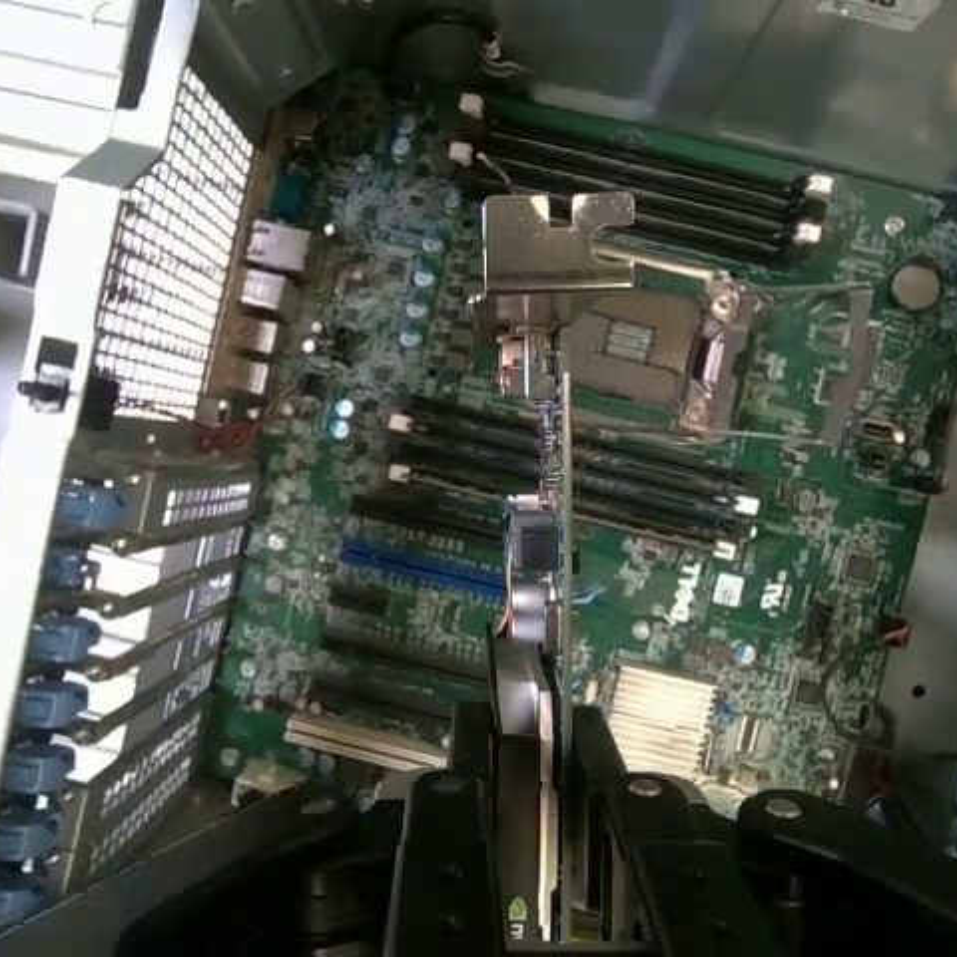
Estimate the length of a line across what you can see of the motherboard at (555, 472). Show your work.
Physical span ≈ 28.8 cm
Edge pixels: (261, 424), (918, 532)
Span in the image = √((918 - 261)² + (532 - 424)²) = 666 px
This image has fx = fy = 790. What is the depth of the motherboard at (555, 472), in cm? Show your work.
Distance = focal length × physical span / span in the image = 790 × 28.8 / 666 = 34.2 cm
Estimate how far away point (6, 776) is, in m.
0.225
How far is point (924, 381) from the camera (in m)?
0.331
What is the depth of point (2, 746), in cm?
20.0
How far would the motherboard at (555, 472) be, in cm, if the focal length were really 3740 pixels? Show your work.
Distance = focal length × physical span / span in the image = 3740 × 28.8 / 666 = 161.7 cm
